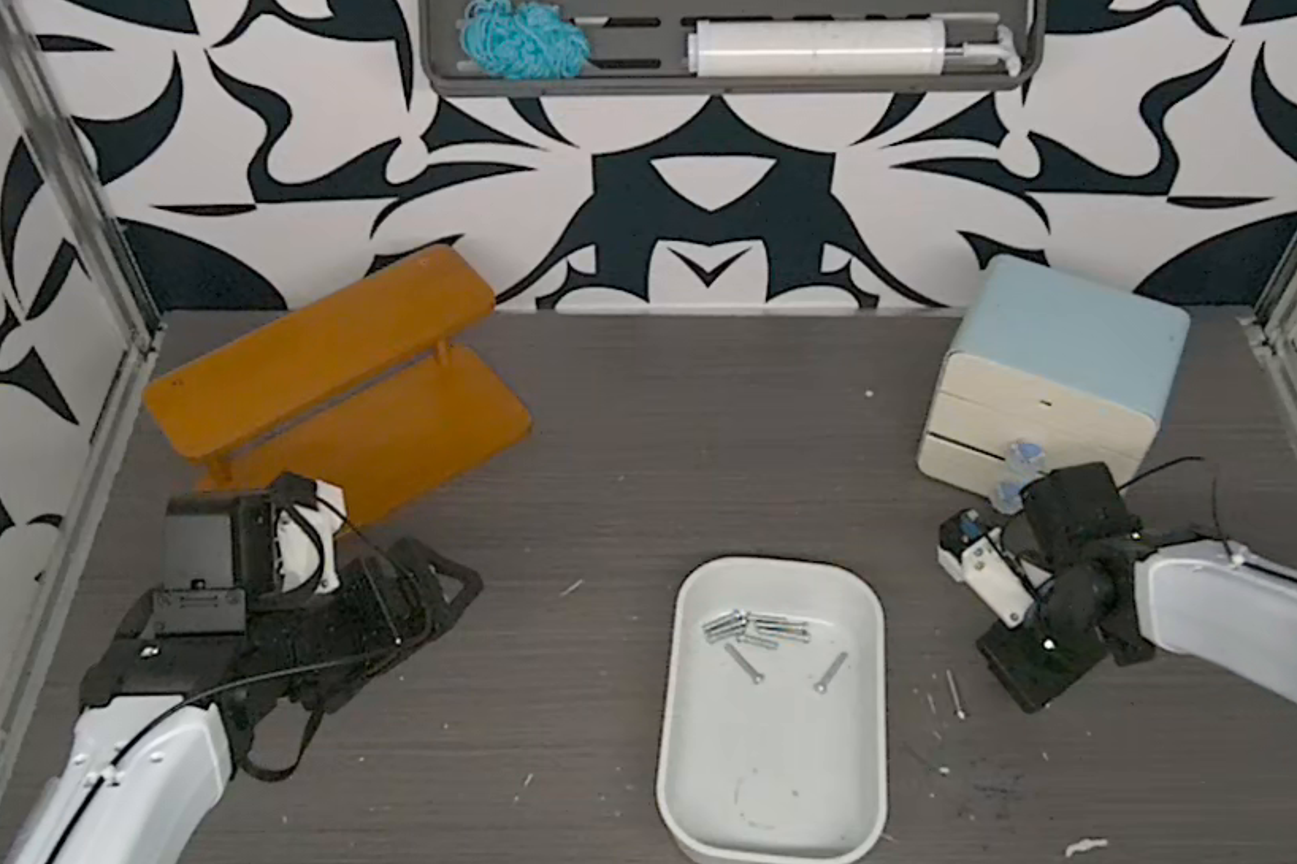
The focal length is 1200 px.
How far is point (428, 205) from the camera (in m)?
1.16
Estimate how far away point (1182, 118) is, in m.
1.10
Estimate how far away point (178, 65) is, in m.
1.04
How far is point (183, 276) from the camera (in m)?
1.21
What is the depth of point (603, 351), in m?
1.21
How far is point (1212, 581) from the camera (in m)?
0.65
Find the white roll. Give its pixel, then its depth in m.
(719, 48), 0.916 m
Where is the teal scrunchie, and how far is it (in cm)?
(527, 40), 91.9 cm
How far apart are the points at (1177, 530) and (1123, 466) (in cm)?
25.9
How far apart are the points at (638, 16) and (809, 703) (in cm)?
55.8
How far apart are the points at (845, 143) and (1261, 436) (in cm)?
48.5
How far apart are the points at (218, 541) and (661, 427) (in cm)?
53.0
